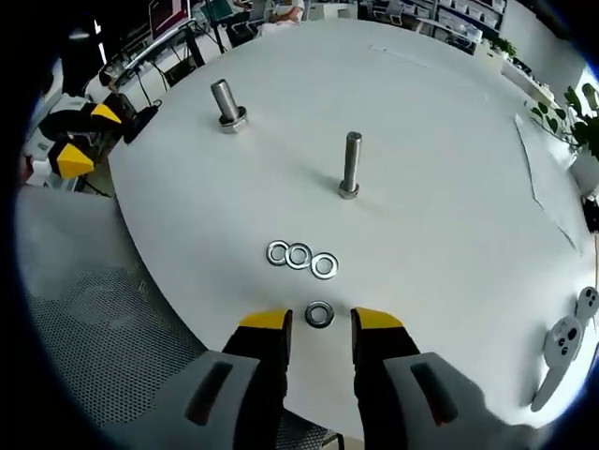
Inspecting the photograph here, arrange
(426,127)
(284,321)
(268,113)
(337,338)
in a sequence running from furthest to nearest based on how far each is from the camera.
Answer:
1. (268,113)
2. (426,127)
3. (337,338)
4. (284,321)

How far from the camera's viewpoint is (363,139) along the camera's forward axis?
183 mm

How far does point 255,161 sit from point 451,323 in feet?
0.741

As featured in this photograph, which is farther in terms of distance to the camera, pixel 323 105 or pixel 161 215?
pixel 323 105

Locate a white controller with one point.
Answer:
(564, 342)

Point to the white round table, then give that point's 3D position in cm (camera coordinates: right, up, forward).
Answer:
(440, 169), at (12.6, 5.4, 16.3)

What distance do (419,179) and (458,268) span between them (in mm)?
86

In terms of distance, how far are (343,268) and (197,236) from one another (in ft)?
0.423

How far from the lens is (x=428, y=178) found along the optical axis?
0.160 m

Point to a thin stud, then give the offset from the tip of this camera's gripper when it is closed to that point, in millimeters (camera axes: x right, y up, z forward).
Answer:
(350,164), offset (13, 94, -2)

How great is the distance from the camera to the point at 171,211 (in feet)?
0.559

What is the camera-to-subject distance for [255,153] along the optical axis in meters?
0.187

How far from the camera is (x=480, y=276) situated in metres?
0.120

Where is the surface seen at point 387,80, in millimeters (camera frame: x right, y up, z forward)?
(115, 226, 237)

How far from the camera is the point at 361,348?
0.225 ft

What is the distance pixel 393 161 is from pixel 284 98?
16.7cm

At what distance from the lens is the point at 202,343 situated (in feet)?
0.395

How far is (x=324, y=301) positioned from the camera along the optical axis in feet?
0.420

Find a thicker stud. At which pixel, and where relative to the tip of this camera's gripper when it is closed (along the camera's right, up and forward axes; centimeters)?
(226, 103), offset (-10.7, 18.6, 4.4)

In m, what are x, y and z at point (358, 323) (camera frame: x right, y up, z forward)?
(0.022, -0.049, 0.085)

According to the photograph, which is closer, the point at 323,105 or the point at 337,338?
the point at 337,338
